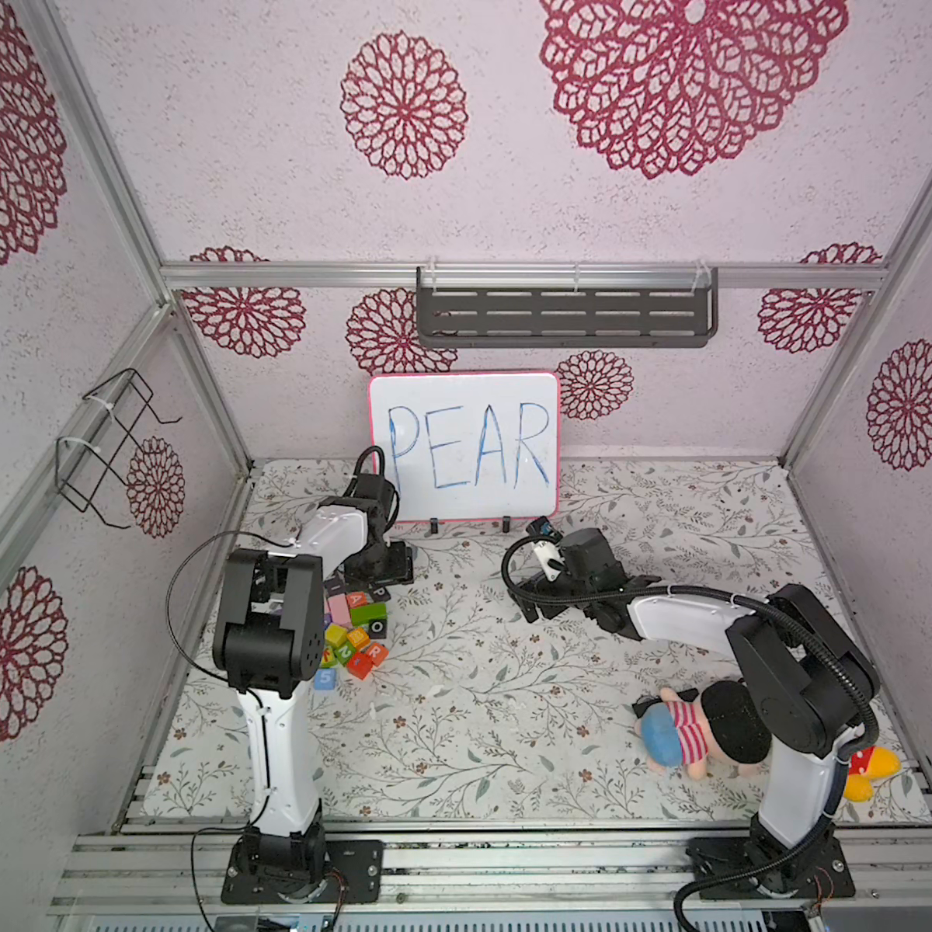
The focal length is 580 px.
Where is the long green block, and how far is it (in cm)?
(361, 615), 99.5 cm
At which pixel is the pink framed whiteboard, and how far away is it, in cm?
(458, 447), 107.0 cm
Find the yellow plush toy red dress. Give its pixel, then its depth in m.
(868, 764), 0.794 m
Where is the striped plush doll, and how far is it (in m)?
(713, 729), 0.806 m
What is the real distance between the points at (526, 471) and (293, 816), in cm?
67.6
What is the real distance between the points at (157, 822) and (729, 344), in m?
1.218
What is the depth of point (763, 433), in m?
1.237
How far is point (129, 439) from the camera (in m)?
0.827
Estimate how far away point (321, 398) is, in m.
1.155
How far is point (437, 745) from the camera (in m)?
0.860
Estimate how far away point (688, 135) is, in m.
0.808
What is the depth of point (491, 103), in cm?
78.0
